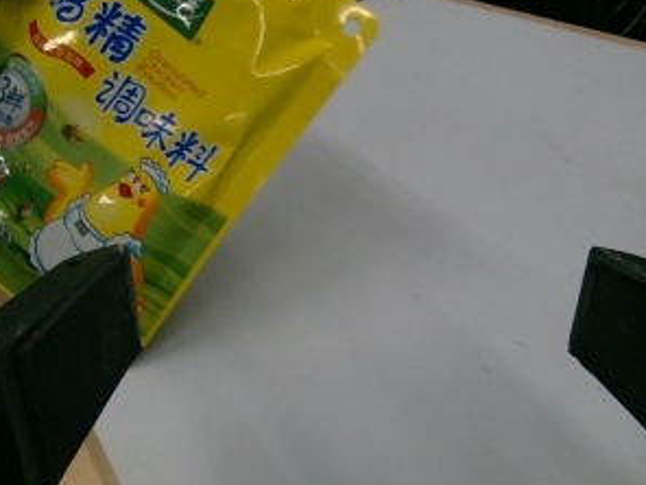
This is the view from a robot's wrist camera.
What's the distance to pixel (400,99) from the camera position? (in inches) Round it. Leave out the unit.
15
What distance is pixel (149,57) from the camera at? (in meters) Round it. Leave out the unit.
0.20
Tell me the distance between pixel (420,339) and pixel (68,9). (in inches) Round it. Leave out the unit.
8
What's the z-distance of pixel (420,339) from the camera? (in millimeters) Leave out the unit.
227
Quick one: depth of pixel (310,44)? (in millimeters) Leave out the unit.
186
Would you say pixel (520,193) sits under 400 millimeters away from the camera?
yes
